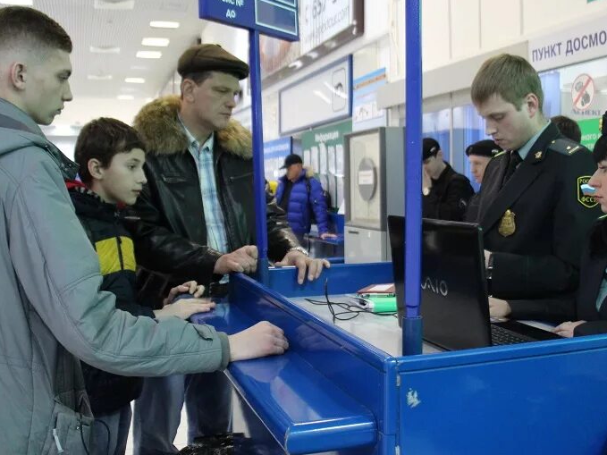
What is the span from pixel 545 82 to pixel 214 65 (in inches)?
132

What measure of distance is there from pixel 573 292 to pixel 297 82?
28.7 ft

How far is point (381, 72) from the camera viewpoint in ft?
23.6

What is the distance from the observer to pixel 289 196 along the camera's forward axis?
828 centimetres

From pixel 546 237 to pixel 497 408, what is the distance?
99cm

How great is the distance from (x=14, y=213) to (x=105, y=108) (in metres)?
25.8

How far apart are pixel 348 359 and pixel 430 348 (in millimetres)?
355

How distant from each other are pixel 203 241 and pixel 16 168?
1.16 meters

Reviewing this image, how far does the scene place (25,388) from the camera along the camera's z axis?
127 cm

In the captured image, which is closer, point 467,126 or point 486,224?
point 486,224

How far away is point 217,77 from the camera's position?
91.9 inches

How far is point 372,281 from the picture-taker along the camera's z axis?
220 cm

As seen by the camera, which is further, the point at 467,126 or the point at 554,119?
the point at 467,126

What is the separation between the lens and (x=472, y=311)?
1.26 meters

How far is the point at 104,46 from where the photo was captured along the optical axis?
1544 centimetres

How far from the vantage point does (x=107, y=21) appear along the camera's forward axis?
43.4 feet

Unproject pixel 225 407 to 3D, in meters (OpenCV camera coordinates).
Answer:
(-0.29, 0.66, 2.47)

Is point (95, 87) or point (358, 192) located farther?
point (95, 87)

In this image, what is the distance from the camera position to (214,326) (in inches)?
69.8

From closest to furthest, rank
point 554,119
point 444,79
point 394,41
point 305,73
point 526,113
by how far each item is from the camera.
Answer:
point 526,113 → point 554,119 → point 444,79 → point 394,41 → point 305,73

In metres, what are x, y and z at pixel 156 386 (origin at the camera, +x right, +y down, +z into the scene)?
(-0.50, 0.54, 2.28)

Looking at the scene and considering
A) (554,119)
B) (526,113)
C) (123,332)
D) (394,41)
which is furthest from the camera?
(394,41)

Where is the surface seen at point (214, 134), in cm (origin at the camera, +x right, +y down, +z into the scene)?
(-33, -35, 248)
